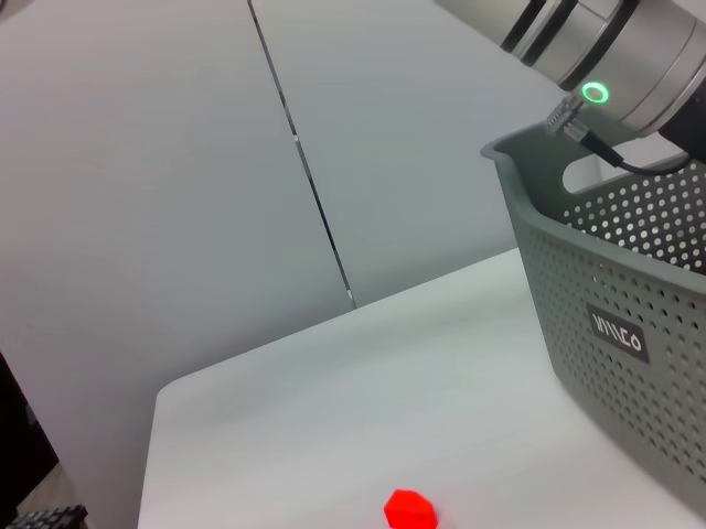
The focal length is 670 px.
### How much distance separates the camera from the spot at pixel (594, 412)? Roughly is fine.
464mm.

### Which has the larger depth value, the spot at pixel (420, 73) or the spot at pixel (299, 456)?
The spot at pixel (420, 73).

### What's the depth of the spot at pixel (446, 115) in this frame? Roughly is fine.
828mm.

